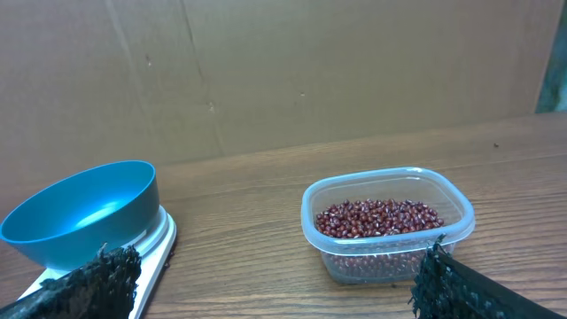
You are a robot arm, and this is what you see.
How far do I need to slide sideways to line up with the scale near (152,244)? Left 0.159 m
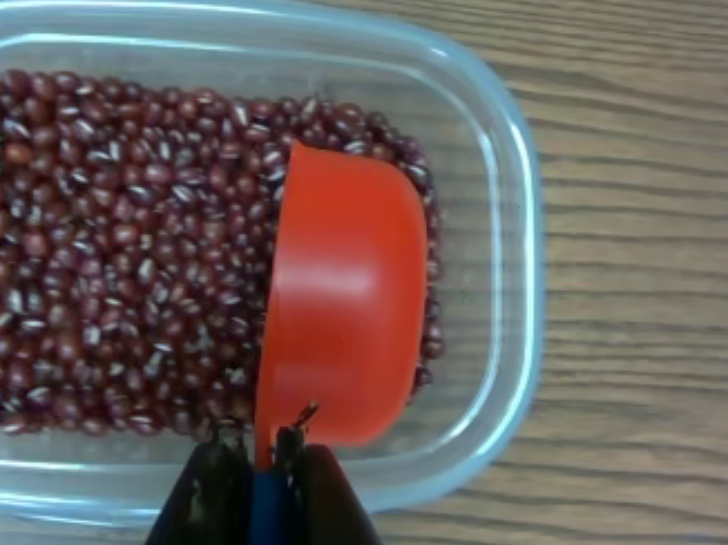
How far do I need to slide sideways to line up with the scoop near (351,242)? Right 0.012 m
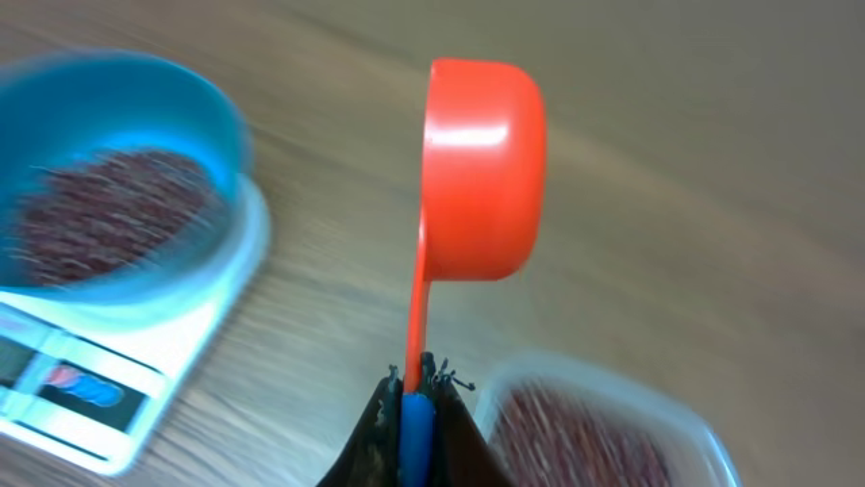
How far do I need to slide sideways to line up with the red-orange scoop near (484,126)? Right 0.013 m
